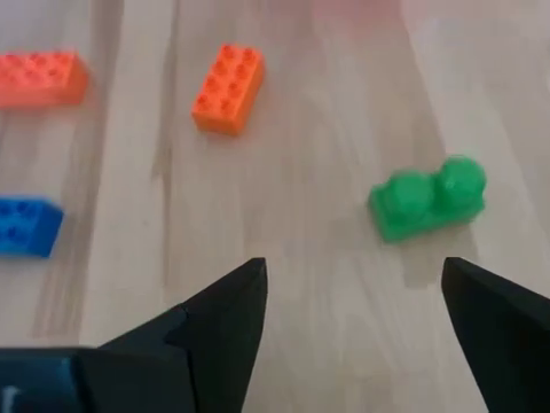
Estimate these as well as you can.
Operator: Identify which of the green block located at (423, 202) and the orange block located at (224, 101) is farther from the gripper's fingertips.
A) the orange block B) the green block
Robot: A
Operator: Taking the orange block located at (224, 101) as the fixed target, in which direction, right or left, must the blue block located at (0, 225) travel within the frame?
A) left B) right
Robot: B
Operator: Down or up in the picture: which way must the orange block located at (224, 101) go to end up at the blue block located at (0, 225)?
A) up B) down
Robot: B
